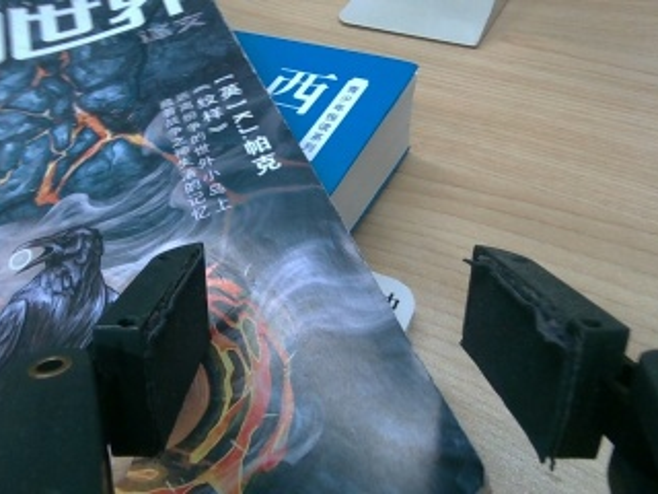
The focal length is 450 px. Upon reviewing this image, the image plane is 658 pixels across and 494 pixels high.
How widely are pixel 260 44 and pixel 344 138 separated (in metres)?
0.07

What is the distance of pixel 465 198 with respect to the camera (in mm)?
185

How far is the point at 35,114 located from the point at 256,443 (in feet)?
0.49

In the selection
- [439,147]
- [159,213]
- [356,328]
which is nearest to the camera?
[356,328]

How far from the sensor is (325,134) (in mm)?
149

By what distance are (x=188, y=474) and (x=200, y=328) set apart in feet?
0.09

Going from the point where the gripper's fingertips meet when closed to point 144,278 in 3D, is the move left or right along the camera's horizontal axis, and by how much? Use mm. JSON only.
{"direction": "left", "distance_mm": 36}

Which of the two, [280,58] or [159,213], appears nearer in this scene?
[159,213]

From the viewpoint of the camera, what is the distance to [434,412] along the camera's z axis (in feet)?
0.28

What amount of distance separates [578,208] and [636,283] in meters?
0.03

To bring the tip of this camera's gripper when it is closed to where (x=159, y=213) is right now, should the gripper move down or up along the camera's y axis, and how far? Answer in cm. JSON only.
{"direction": "up", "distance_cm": 1.8}

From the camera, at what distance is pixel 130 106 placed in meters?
0.15

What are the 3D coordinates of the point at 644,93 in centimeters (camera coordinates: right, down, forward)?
(13.7, -6.7, 20.4)

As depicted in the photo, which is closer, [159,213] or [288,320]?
[288,320]

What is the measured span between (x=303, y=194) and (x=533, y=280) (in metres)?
0.06

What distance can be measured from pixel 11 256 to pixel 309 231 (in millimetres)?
85

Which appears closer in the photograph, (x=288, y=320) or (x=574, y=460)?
(x=288, y=320)

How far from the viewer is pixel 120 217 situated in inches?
4.68

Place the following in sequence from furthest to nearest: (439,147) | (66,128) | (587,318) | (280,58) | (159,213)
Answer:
(439,147) > (280,58) > (66,128) > (159,213) > (587,318)

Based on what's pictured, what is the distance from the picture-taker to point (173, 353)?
77 mm

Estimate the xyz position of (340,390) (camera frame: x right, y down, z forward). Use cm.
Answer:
(0.2, 2.7, 8.6)

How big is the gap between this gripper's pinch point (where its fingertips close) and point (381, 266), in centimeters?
6.3

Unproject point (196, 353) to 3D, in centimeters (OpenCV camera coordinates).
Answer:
(-2.7, 2.1, 8.7)

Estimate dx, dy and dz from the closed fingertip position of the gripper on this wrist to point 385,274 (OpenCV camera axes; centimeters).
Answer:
(2.0, 0.2, 5.8)

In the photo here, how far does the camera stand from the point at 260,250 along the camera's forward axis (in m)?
0.10

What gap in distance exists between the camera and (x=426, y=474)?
3.05 inches

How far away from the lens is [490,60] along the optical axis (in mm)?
228
